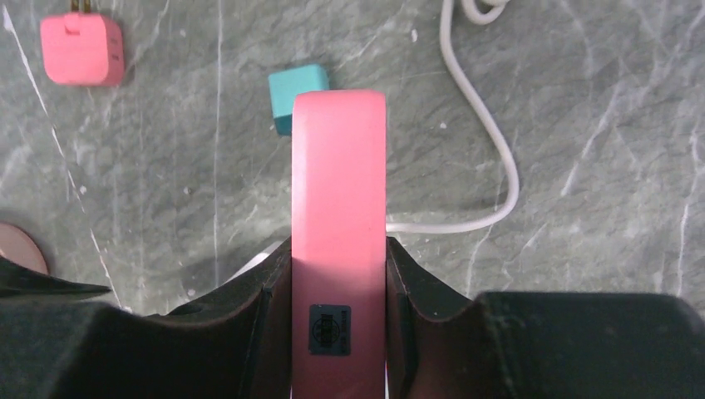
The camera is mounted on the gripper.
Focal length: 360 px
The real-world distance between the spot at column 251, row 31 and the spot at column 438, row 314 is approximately 28.3cm.
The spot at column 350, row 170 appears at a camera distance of 11.5cm.
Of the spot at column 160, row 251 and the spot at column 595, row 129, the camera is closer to the spot at column 595, row 129.
